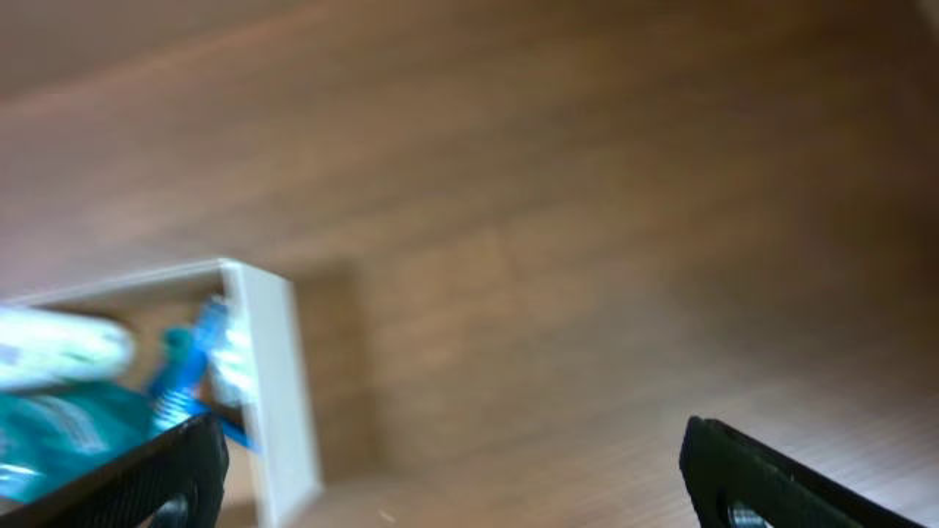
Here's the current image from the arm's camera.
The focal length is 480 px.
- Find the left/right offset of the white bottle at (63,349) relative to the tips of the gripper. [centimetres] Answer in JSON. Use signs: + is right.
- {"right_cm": -28.4}
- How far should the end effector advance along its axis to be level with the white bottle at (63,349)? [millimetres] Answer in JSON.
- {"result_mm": 203}
